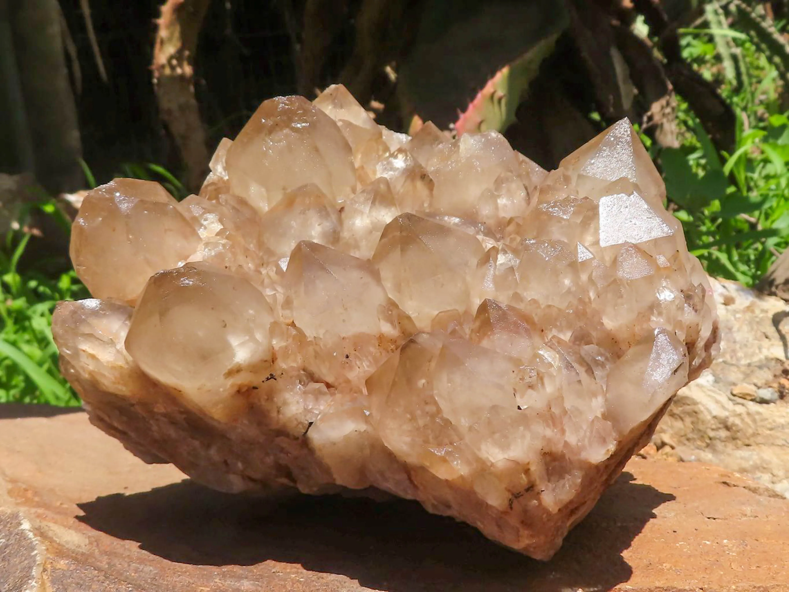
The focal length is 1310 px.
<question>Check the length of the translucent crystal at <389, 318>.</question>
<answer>16.0cm</answer>
